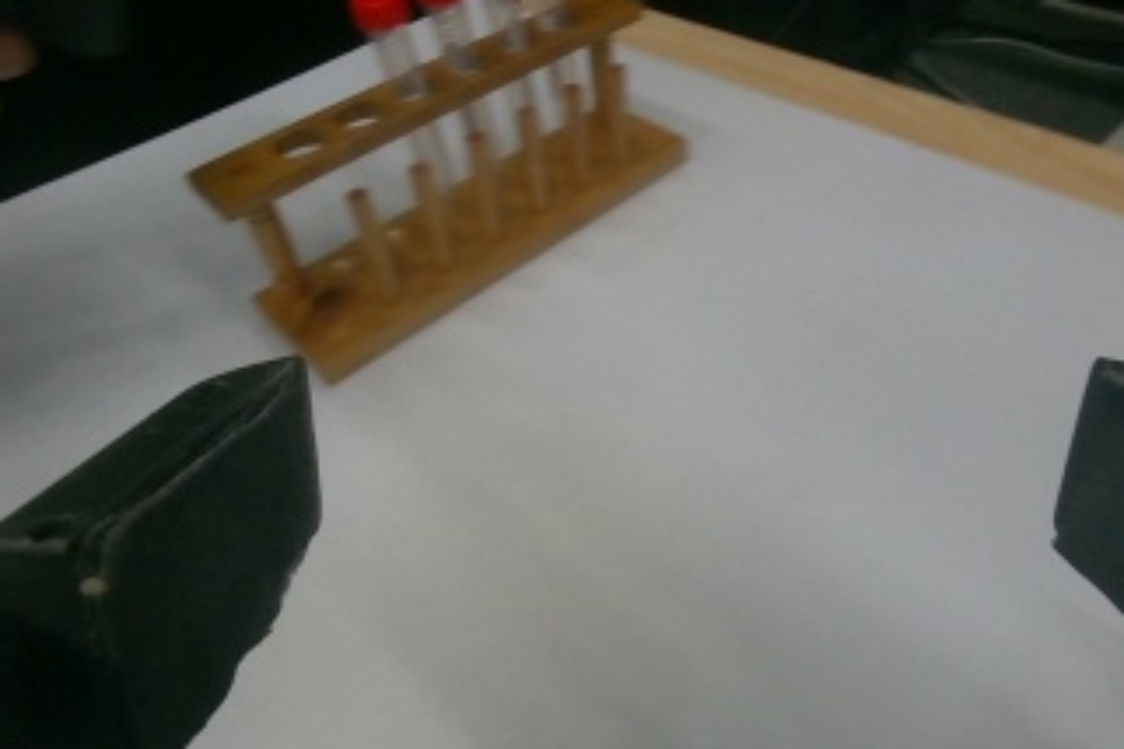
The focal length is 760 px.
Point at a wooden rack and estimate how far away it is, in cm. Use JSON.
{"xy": [348, 299], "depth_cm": 35.5}
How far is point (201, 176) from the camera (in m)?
0.31
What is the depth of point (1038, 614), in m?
0.25
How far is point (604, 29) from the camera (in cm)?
39.2
